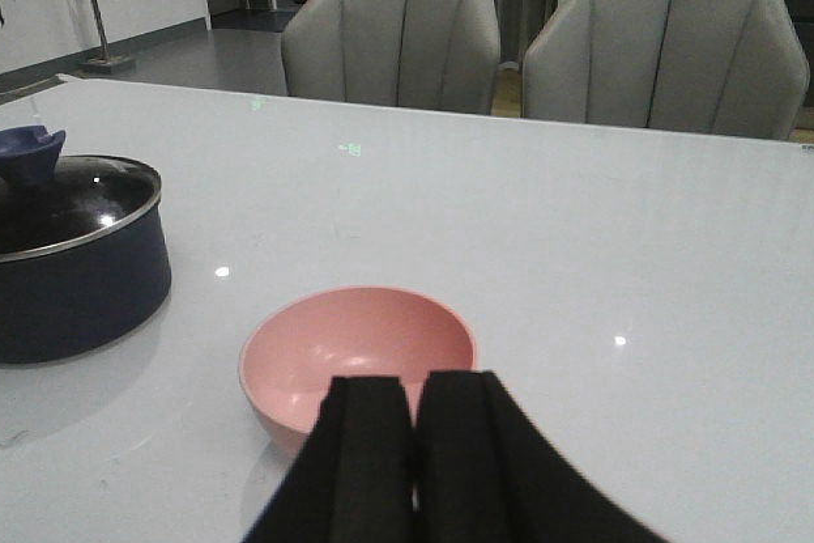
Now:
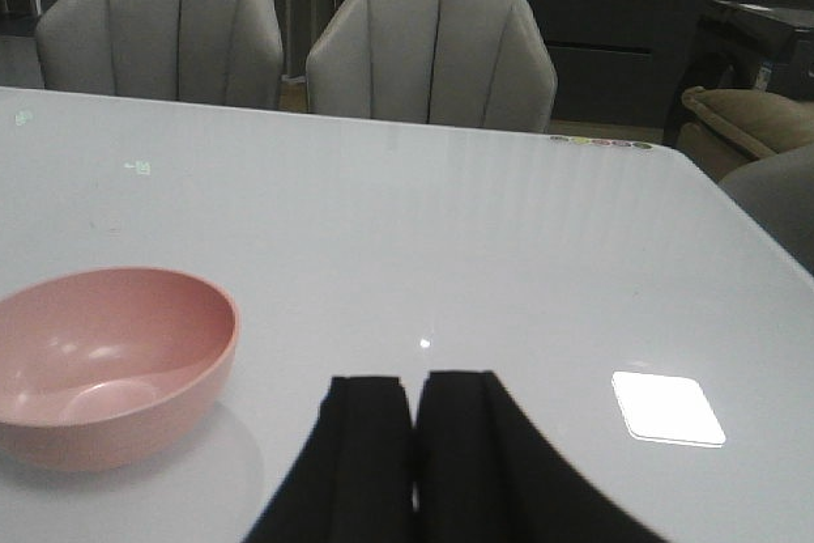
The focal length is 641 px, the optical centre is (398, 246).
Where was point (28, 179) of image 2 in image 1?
[283, 186]
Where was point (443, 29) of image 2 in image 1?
[674, 19]
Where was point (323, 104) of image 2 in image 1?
[537, 102]
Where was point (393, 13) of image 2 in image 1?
[619, 5]
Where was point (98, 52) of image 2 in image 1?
[332, 56]
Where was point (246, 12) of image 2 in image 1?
[466, 12]
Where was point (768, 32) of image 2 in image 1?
out of view
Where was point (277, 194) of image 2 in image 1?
[497, 207]
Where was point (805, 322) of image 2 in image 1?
out of view
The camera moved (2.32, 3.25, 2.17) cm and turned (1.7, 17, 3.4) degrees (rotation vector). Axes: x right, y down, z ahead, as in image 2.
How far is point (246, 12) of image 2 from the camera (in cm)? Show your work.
Same point in image 1: (466, 12)
Lens distortion: small
Corrected for the turn = (466, 12) rotated by (-1.7, -17, -3.4) degrees = (261, 32)
Parallax in y = 32 − 12 = 20 px
Pixels from centre = 32 − 246 = -214 px
Depth = (focal length × move down − pixels from centre × move ahead) ÷ parallax = (641 × 3.25 − (-214) × 2.17) ÷ 20 = (2083.25 − (-464.38)) ÷ 20 = 2547.63 ÷ 20 = 127.4 cm
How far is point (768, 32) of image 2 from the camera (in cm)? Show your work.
Same point in image 1: out of view, so can't triangulate
Estimated depth ≈ 168.9 cm
